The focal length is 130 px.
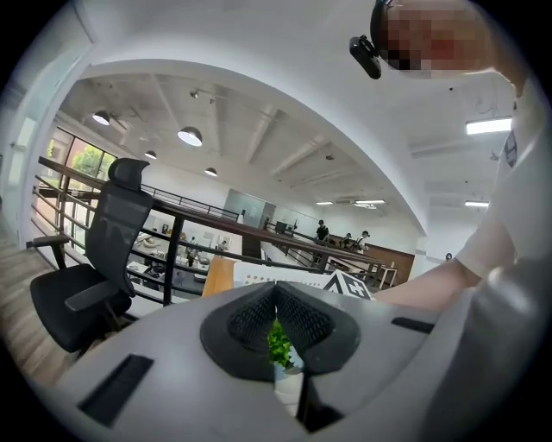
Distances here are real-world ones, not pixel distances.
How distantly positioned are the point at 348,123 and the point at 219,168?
19.159 ft

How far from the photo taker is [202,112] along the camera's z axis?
117.12 inches

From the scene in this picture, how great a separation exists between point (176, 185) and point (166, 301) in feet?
21.360

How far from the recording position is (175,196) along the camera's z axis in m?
5.319

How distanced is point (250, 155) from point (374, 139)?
193.91 inches

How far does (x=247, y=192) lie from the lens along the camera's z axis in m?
6.211

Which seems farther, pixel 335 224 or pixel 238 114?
pixel 335 224

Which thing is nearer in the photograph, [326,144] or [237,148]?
[326,144]

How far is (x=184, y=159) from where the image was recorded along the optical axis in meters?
5.090

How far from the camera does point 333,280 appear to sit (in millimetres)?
204

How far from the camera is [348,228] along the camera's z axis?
552.9 centimetres

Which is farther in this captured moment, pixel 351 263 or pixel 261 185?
pixel 261 185

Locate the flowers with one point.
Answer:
(279,346)

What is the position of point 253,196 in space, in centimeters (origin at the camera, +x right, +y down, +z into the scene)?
(-105.7, -114.6, 631.9)

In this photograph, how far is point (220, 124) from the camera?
363.7 centimetres

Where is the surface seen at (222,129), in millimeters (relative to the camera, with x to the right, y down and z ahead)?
(-1835, -3175, 3851)

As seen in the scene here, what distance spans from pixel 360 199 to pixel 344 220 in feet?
4.280

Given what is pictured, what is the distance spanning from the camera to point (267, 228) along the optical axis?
20.749ft
